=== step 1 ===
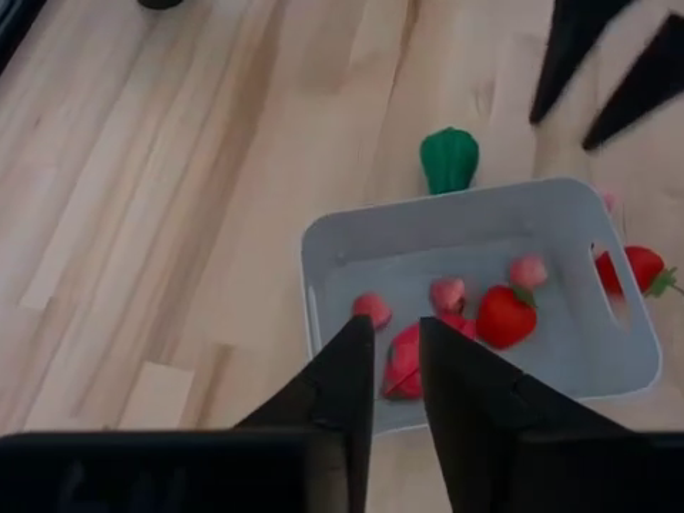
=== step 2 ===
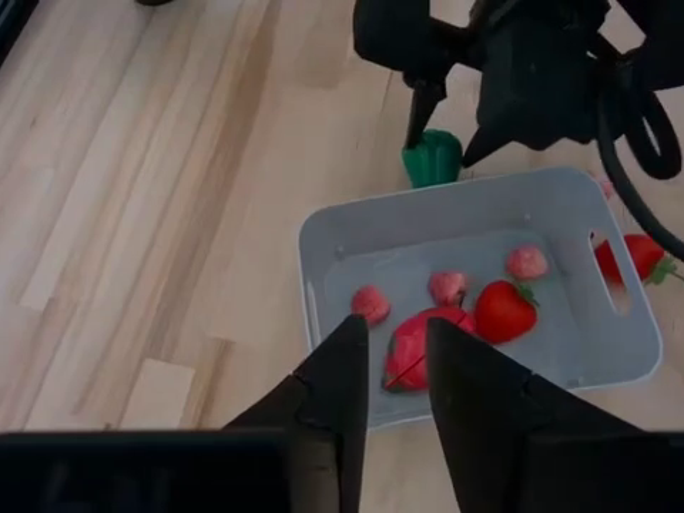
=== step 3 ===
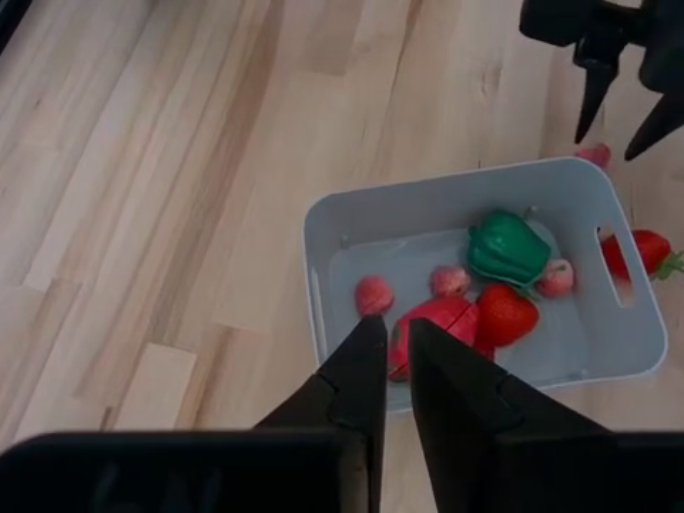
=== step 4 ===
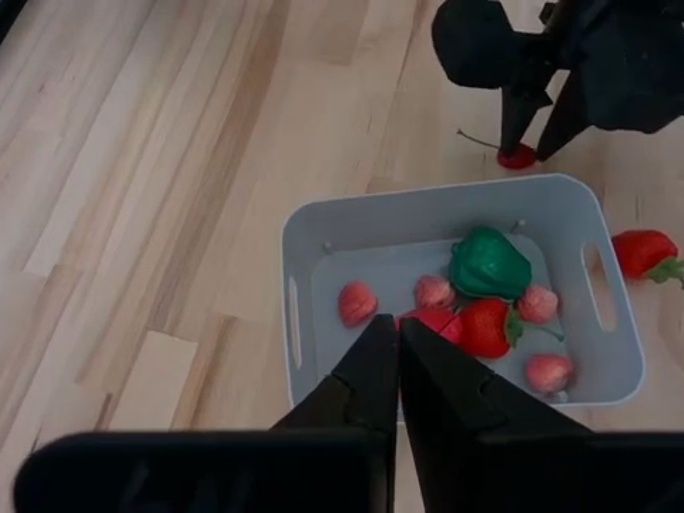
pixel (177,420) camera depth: 328 mm.
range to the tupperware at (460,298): 331 mm.
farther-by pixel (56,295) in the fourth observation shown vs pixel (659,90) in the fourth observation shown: 136 mm.
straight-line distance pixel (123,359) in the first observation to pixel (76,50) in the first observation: 331 mm.
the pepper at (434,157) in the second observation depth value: 348 mm.
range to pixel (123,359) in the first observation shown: 352 mm.
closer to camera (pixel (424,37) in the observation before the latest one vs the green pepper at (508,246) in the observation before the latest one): The green pepper at (508,246) in the observation before the latest one.
